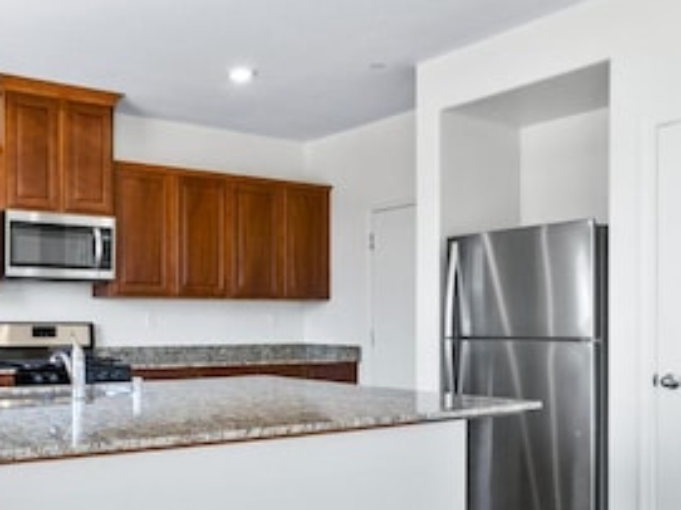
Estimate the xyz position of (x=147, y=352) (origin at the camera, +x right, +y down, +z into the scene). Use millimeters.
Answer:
(-1327, 668, 5143)

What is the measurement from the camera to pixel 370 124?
19.0 ft

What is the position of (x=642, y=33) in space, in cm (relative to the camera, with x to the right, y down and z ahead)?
(119, -89, 371)

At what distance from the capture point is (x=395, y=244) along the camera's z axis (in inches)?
221

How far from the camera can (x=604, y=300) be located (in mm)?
3783

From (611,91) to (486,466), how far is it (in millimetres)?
1834

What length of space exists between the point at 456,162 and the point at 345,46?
85cm

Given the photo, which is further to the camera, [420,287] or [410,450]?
[420,287]

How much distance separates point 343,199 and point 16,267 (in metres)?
2.60

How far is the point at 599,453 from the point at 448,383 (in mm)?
790

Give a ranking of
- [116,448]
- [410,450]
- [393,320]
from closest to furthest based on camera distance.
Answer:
[116,448] < [410,450] < [393,320]

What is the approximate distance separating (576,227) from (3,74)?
306 centimetres

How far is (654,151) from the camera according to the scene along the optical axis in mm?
3644

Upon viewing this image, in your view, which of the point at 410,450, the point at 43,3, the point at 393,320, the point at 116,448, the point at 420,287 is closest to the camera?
the point at 116,448

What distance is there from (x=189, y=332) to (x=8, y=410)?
346 centimetres

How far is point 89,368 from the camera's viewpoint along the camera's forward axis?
170 inches

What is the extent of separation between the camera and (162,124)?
546 centimetres

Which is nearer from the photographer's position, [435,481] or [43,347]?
[435,481]

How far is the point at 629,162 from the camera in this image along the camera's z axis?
3717 millimetres

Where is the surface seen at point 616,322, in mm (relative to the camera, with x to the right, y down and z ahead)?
(1149, 317, 3693)

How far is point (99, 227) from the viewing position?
4589mm

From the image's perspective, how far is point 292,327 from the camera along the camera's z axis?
20.0 ft

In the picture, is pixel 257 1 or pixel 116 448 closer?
pixel 116 448
